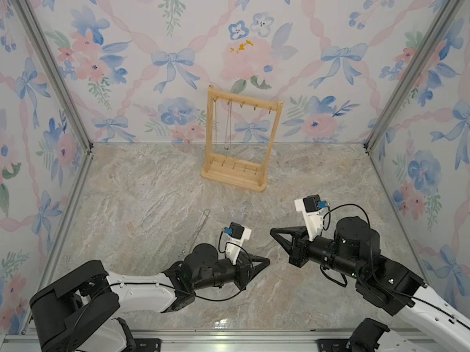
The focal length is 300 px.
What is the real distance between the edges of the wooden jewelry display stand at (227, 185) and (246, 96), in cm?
36.6
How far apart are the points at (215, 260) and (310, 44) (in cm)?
73.9
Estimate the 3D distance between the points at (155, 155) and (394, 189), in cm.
93.1
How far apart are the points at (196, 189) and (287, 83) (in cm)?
50.1
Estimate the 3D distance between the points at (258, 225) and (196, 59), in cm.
59.4
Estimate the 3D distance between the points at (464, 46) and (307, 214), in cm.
68.5
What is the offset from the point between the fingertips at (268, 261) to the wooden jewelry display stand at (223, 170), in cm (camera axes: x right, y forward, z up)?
-10.0, 35.4, 23.9
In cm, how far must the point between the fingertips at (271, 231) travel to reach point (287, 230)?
5.3
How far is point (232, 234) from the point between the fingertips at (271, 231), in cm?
9.4
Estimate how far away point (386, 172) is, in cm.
118.9
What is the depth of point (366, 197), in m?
1.07
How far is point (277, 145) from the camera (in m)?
1.24
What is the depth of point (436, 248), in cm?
89.8
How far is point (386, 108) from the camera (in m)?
1.11
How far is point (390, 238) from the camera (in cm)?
97.1
